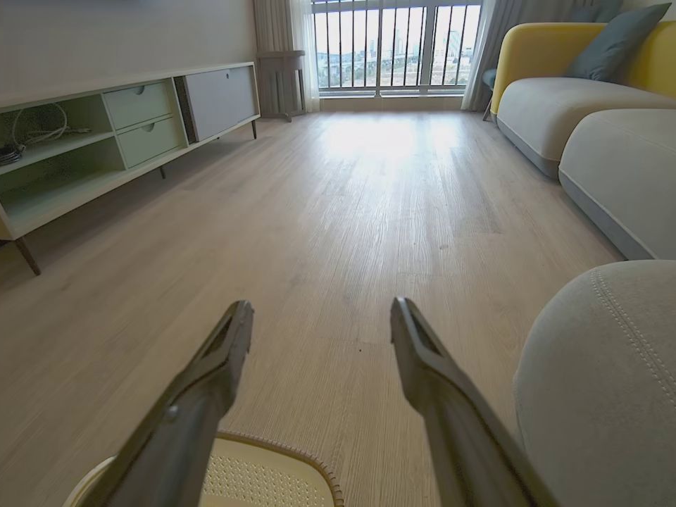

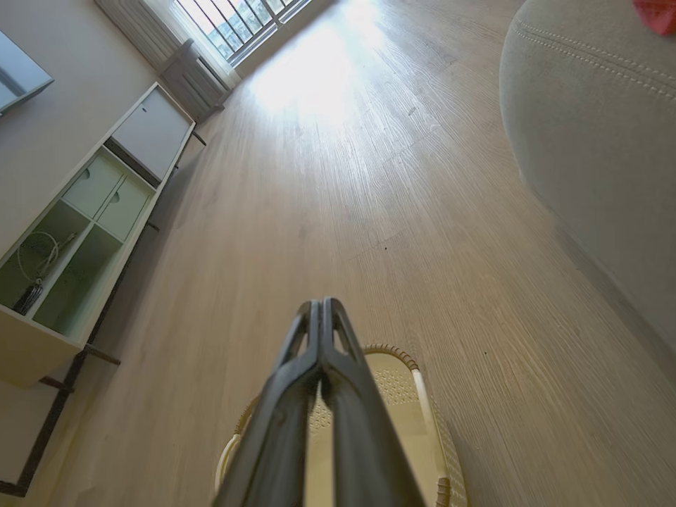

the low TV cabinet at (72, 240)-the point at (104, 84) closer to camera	low TV cabinet at (72, 240)
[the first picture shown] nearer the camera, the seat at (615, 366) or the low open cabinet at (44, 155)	seat
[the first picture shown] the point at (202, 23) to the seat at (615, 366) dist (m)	2.92
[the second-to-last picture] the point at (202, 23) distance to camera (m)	2.36
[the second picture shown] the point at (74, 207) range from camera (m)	1.34
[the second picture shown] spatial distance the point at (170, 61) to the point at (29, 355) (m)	2.76
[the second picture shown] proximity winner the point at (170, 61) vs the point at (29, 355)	point at (29, 355)
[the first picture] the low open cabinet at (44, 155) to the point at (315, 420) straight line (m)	1.20
